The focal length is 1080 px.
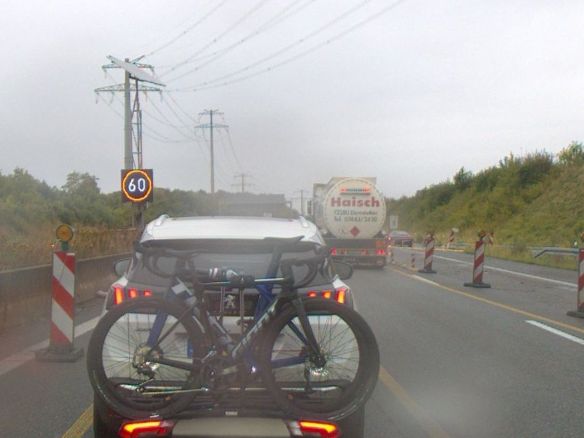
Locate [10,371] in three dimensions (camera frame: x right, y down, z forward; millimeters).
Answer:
(-2967, 1528, 11260)

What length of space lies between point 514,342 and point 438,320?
3.64 meters

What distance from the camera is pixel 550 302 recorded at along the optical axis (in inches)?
912

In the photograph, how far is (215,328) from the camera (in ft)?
21.1

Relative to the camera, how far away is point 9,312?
15.0m

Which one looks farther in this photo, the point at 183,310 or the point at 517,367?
the point at 517,367

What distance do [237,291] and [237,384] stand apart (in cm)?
53

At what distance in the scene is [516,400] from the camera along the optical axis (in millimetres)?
9757

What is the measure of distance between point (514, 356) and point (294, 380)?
7042 mm

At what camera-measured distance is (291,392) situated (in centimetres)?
604

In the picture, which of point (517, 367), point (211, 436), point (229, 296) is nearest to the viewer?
point (211, 436)

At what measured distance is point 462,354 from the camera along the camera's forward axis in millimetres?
13306

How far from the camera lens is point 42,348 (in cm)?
1319

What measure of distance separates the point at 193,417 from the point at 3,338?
9131mm

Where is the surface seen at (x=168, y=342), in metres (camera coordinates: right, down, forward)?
(-0.77, 0.73, 6.67)

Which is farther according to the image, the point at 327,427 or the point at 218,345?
the point at 218,345

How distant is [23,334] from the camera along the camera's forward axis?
15042mm

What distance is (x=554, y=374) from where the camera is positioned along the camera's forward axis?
1148 centimetres

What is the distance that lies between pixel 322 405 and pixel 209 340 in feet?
2.79

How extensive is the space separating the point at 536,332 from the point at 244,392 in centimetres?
1065

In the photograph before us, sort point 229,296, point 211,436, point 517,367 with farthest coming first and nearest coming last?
point 517,367
point 229,296
point 211,436

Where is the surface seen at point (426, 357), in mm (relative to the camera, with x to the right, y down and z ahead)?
(1598, 1572, 12877)
